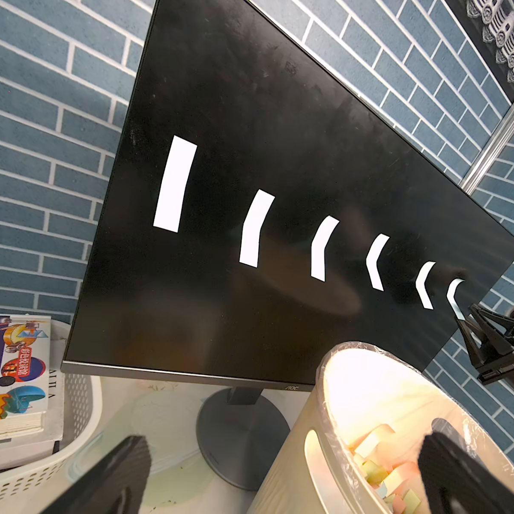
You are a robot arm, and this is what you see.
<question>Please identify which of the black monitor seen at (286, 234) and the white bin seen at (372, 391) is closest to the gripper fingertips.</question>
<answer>the black monitor</answer>
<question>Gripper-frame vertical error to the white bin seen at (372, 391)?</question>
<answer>down 23.9 cm</answer>
